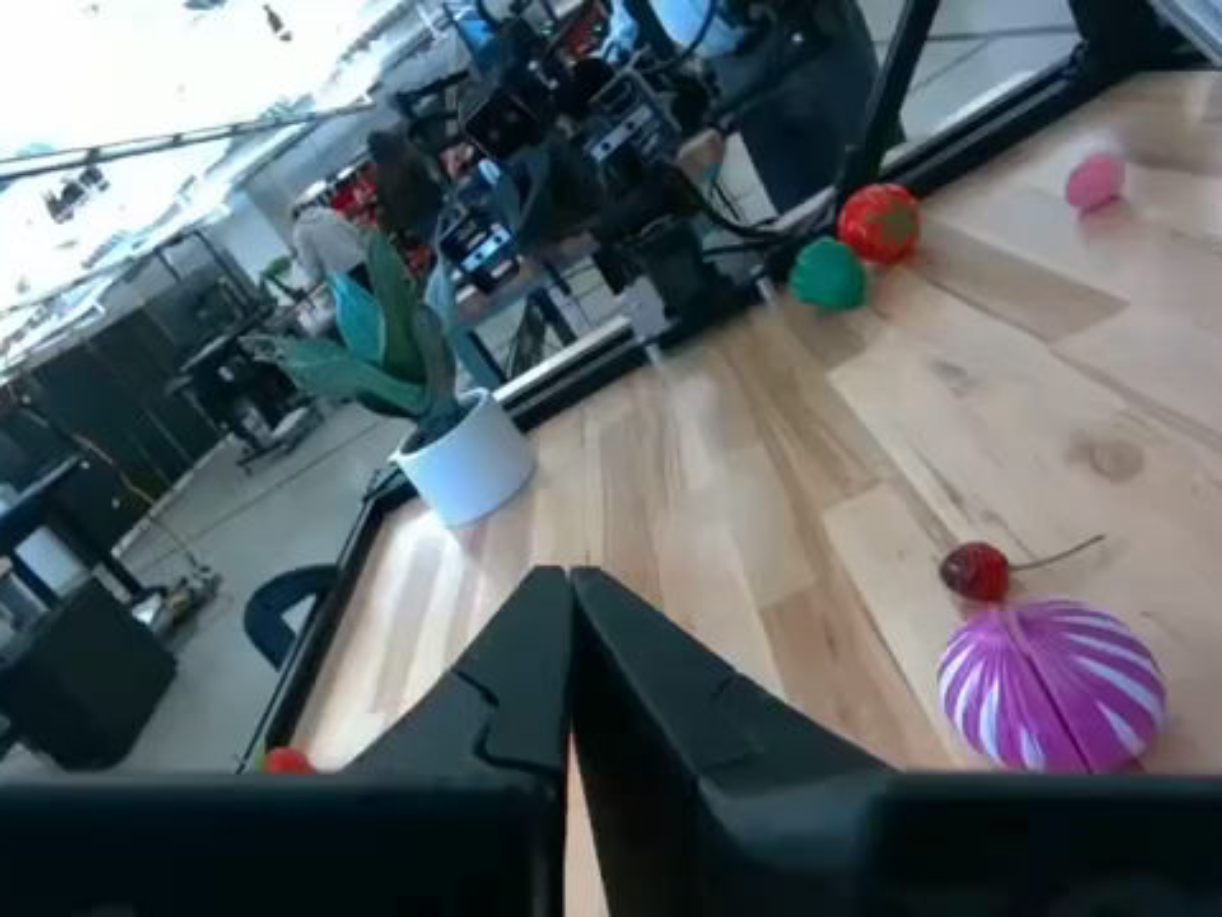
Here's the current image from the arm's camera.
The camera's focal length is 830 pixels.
Compared with the spot now at the image centre, does the magenta striped ball slip out of the picture later or earlier when the camera turns right?

Later.

If a depth cutoff kept only the closer of the magenta striped ball and the red toy fruit @ (882, 220), would the magenta striped ball be kept?

Yes.

Consider two claims. First: the red toy fruit @ (882, 220) is farther from the lens than the magenta striped ball. Second: the magenta striped ball is farther from the lens than the red toy fruit @ (882, 220). Which one is wrong, the second claim or the first claim?

The second claim.

Viewed upside down, would the red toy fruit @ (882, 220) look higher in the photo than the magenta striped ball?

No.

If someone blew on the magenta striped ball from the side facing the middle of the photo, which way would it drift in the image, right or left?

Right.

